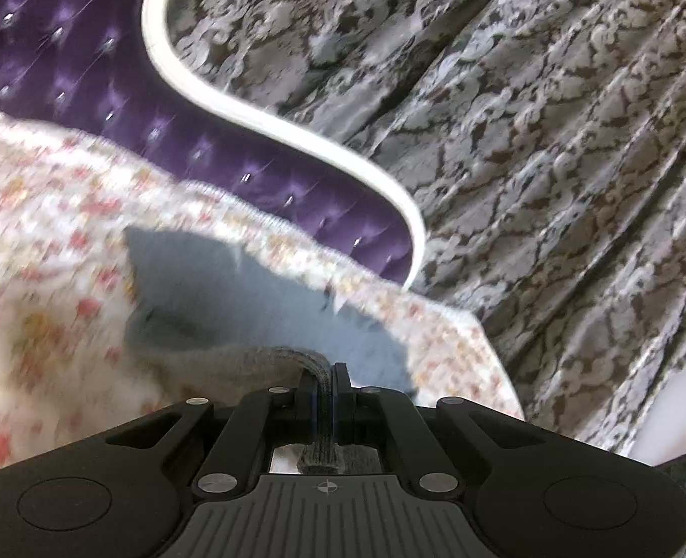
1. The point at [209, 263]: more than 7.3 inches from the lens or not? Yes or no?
yes
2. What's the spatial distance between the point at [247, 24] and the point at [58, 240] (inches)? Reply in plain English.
The Euclidean distance from the point at [247, 24] to the point at [58, 240] measures 20 inches.
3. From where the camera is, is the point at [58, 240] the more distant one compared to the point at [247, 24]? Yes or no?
no
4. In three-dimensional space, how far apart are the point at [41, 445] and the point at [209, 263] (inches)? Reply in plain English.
The distance separating the point at [41, 445] and the point at [209, 263] is roughly 12 inches.
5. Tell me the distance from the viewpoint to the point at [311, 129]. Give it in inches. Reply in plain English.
In this image, the depth of the point at [311, 129] is roughly 26 inches.
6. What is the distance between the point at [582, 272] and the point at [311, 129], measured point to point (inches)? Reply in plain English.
The distance of the point at [582, 272] from the point at [311, 129] is about 29 inches.
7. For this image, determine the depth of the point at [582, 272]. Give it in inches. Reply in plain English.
The point at [582, 272] appears at a camera distance of 32 inches.
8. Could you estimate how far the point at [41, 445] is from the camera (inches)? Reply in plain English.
The distance between the camera and the point at [41, 445] comes out to 6 inches.
